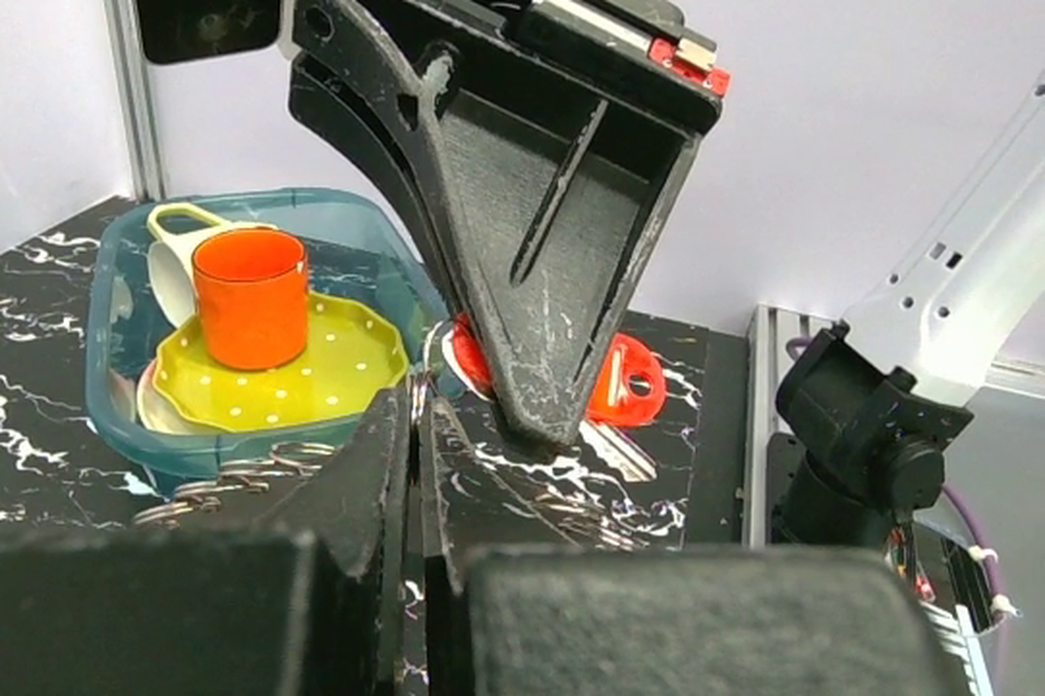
Suppose the image is mirrored across its vertical midline. Is the orange cup at (248, 269) then left or right of centre? Answer in JSON.
=> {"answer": "right"}
If this photo were printed and then turned round through a full circle, which side would the teal tray at (364, 263) be on, right or left? Answer in JSON.
=> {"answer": "left"}
